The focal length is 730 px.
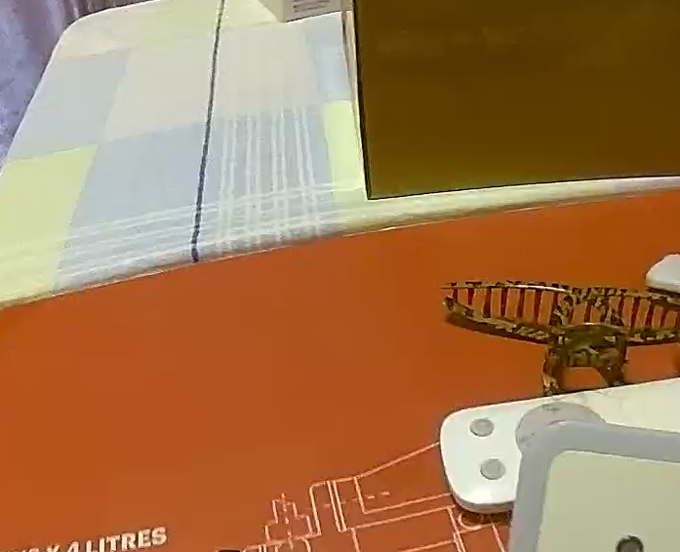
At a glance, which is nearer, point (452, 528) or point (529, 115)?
point (452, 528)

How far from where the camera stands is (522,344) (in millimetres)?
281

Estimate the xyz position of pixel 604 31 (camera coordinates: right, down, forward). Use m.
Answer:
(0.117, -0.117, 0.309)

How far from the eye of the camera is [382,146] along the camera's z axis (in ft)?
1.14

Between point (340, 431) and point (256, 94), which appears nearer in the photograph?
point (340, 431)

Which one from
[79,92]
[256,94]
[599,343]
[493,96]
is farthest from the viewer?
[79,92]

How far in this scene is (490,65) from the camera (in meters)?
0.32

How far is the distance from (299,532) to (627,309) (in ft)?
0.54

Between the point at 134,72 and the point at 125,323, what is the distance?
28.9cm

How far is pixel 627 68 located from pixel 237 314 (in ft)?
0.70

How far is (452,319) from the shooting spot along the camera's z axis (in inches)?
11.61

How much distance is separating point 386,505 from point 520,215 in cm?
17.6

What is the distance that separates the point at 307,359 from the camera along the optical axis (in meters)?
0.29

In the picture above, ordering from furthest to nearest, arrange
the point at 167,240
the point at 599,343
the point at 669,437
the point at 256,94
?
the point at 256,94 → the point at 167,240 → the point at 599,343 → the point at 669,437

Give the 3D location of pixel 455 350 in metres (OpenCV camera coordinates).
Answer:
(0.045, 0.029, 0.283)

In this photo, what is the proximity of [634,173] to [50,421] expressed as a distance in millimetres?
309

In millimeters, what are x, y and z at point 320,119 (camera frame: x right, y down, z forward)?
(-14, -96, 442)

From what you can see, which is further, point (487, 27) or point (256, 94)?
point (256, 94)

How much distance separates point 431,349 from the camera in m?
0.28

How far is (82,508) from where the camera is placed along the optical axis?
0.792 ft

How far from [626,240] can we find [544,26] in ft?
0.36

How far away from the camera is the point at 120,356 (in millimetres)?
301

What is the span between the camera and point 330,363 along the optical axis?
28.4cm
